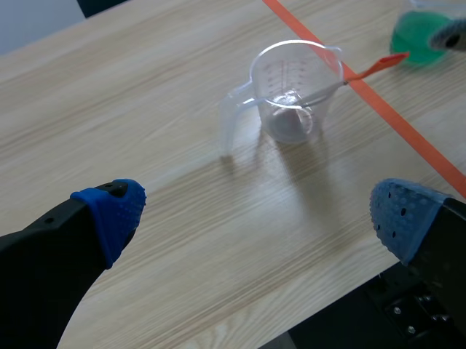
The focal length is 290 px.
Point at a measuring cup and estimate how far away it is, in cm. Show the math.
Position in the image: (292, 69)
Edges: (271, 45), (288, 142)
Size in pixels = sqrt((288 - 271)^2 + (142 - 45)^2) = 98 px
Real size ≈ 11.0 cm
Depth = focal length * real size / size in pixels = 290 * 11.0 / 98 = 32.6 cm
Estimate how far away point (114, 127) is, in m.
0.398
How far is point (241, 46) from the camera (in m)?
0.438
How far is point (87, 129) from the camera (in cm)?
40.2
